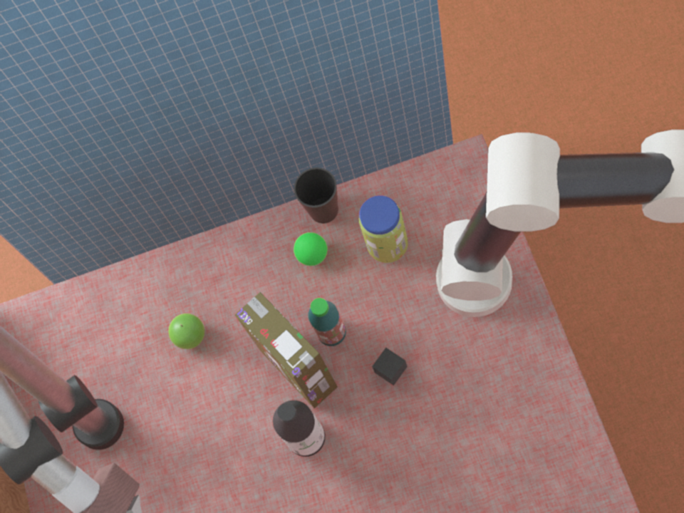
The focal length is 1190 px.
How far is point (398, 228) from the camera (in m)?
2.09
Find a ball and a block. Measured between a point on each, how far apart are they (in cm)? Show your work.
Ball: at (310, 249), depth ≈ 217.8 cm
Block: at (390, 366), depth ≈ 209.7 cm
Offset across the image ≈ 25.2 cm
Depth offset = 217.8 - 209.7 = 8.1 cm
Straight-line distance = √(offset across the image² + depth offset²) = √(25.2² + 8.1²) = 26.5 cm
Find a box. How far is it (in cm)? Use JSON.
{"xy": [287, 350], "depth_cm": 194.9}
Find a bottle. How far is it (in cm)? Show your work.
Position in the image: (326, 322)
Edges: (313, 328), (339, 315)
Size in the image = √((339 - 313)² + (328 - 315)²) = 29 px
True size ≈ 5.1 cm
Distance from the camera = focal length × true size / size in the image = 1190 × 5.1 / 29 = 209.3 cm
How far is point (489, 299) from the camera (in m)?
2.12
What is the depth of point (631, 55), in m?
3.12
